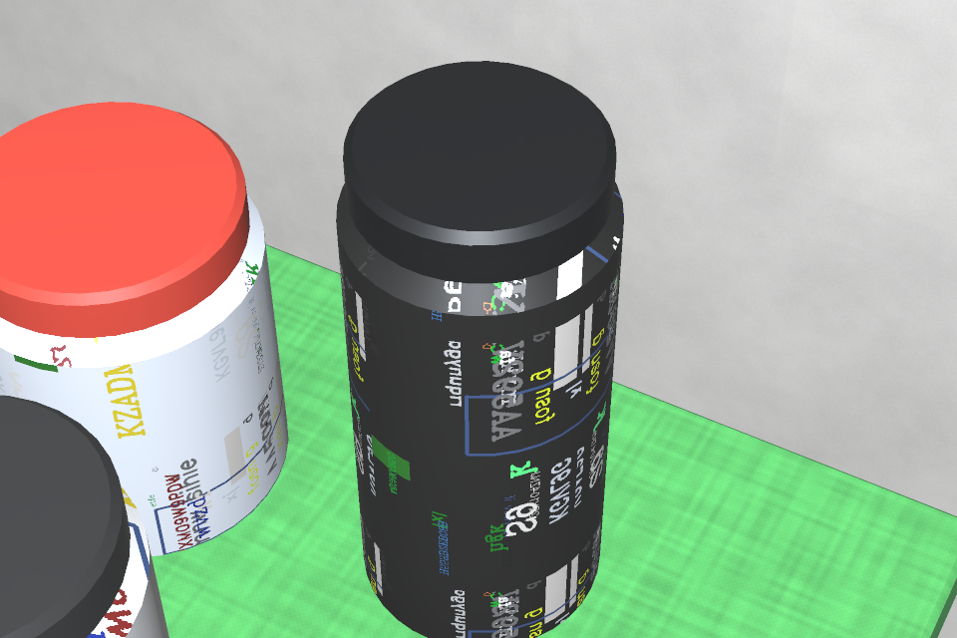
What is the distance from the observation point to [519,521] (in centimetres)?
44.6

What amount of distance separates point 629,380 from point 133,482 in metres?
0.405

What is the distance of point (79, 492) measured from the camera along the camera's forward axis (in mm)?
368

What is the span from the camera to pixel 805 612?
49.7 centimetres

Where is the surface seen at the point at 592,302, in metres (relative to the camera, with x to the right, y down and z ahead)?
(0.024, -0.004, 0.406)

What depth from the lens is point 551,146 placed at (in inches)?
15.67

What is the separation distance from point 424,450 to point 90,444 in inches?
3.28

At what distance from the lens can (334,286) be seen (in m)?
0.579

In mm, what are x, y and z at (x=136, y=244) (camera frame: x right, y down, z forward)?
(-81, -17, 447)

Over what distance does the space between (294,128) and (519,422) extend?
0.455m

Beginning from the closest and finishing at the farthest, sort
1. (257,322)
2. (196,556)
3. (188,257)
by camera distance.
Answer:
(188,257) → (257,322) → (196,556)

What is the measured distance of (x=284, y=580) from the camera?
0.504 m

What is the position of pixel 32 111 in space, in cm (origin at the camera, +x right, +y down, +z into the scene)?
(-22.2, -10.3, 94.3)

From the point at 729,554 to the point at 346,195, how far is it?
16.8 centimetres

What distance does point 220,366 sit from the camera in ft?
1.529

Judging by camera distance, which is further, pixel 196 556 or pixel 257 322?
pixel 196 556

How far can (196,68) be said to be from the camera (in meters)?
0.857

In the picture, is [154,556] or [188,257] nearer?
[188,257]

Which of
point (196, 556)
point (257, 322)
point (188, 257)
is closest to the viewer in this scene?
point (188, 257)

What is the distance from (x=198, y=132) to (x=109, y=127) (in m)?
0.023

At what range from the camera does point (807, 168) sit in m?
0.718

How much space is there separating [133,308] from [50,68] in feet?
1.649
